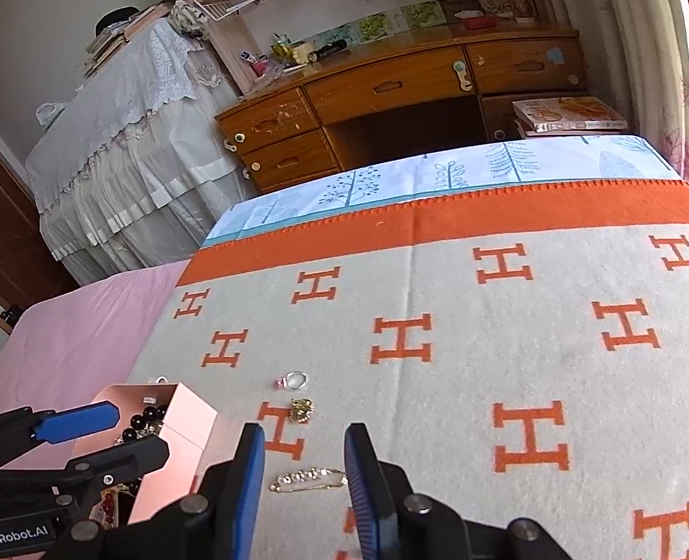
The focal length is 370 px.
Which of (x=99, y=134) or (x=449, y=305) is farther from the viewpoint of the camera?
(x=99, y=134)

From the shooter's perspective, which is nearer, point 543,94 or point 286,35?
point 543,94

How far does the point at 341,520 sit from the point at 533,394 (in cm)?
14.1

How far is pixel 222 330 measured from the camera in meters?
0.358

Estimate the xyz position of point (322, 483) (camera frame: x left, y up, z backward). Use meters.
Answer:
(0.012, -0.127, -0.205)

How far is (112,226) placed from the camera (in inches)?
55.36

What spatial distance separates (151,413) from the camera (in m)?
0.283

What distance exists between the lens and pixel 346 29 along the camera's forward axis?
1273 mm

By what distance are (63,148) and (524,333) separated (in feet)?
6.912

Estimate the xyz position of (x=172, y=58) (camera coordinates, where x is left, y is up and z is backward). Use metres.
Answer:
(0.597, 0.860, -1.077)

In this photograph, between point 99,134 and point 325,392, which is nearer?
point 325,392

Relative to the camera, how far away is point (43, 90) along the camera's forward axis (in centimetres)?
157.6

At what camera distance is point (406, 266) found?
325 mm

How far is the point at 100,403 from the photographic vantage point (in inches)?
7.36

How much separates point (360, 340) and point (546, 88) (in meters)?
0.973

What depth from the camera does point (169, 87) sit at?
1.112 meters

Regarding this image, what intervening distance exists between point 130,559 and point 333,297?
287mm

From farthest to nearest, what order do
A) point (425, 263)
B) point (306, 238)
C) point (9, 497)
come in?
point (306, 238)
point (425, 263)
point (9, 497)

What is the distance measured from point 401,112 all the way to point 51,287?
10.155 ft

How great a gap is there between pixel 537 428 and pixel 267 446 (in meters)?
0.184

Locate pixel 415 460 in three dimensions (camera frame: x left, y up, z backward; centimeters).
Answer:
(-4.5, -10.5, -19.7)

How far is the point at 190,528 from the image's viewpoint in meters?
0.059

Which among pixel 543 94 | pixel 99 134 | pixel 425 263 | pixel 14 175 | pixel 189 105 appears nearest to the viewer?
pixel 425 263
